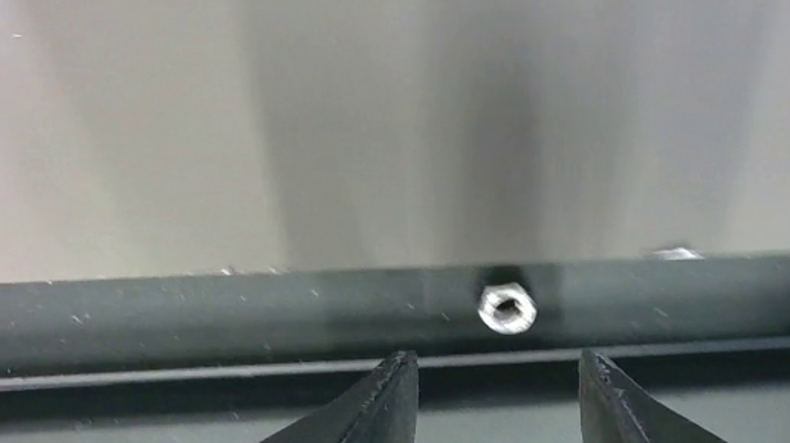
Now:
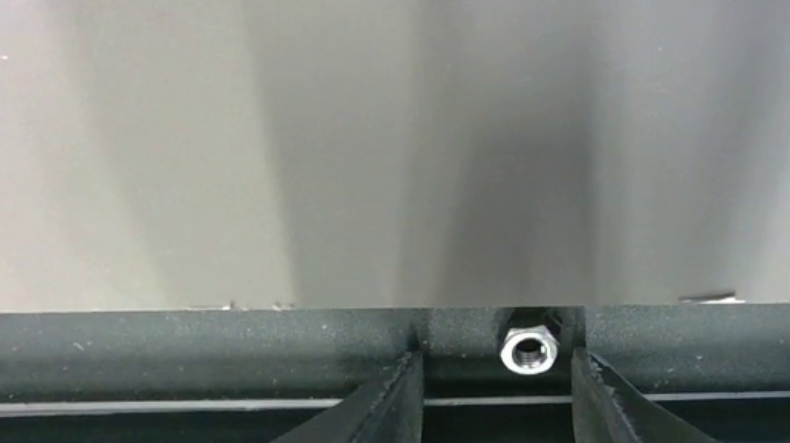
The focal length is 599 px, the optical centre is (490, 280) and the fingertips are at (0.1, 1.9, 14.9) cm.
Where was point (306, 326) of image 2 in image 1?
[297, 292]
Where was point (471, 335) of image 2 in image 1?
[451, 295]
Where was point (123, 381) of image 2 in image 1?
[119, 352]
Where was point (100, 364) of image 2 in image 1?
[97, 336]
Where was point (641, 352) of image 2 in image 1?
[608, 307]
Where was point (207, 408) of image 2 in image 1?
[202, 376]
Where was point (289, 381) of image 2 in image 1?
[281, 346]
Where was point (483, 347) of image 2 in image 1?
[463, 307]
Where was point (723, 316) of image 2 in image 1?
[681, 272]
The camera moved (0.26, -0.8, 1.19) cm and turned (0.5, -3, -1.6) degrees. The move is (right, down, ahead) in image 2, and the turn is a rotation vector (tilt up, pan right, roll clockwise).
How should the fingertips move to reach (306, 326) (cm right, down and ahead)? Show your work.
In image 1: (297, 292)
Lens distortion: small
Without the rotation = (297, 292) rotated by (-0.5, 3, 1.6) degrees = (331, 292)
Shift in y = 292 − 326 = -34 px
Pixels from centre = 292 − 280 = 12 px
Depth = (focal length × move down − pixels from centre × move ahead) ÷ shift = (599 × (-0.8) − 12 × 1.19) ÷ (-34) = (-479.2 − 14.28) ÷ (-34) = -493.48 ÷ (-34) = 14.5 cm
Right of the camera = (x − centre x) × depth ÷ focal length = (306 − 490) × 14.5 ÷ 599 = -4.5 cm
Down from the camera = (y − centre y) × depth ÷ focal length = (326 − 280) × 14.5 ÷ 599 = 1.1 cm
Offset = (right, down, depth) − fingertips = (-4.5, 1.1, 14.5) − (0.1, 1.9, 14.9) = (-4.6, -0.8, -0.4) cm
Between the fingers? maybe
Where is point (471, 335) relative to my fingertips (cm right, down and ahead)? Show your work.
In image 1: (451, 295)
Lens distortion: small
Without the rotation = (451, 295) rotated by (-0.5, 3, 1.6) degrees = (482, 300)
Shift in y = 300 − 335 = -35 px
Pixels from centre = 300 − 280 = 20 px
Depth = (focal length × move down − pixels from centre × move ahead) ÷ shift = (599 × (-0.8) − 20 × 1.19) ÷ (-35) = (-479.2 − 23.8) ÷ (-35) = -503 ÷ (-35) = 14.4 cm
Right of the camera = (x − centre x) × depth ÷ focal length = (471 − 490) × 14.4 ÷ 599 = -0.5 cm
Down from the camera = (y − centre y) × depth ÷ focal length = (335 − 280) × 14.4 ÷ 599 = 1.3 cm
Offset = (right, down, depth) − fingertips = (-0.5, 1.3, 14.4) − (0.1, 1.9, 14.9) = (-0.6, -0.6, -0.5) cm
Between the fingers? yes
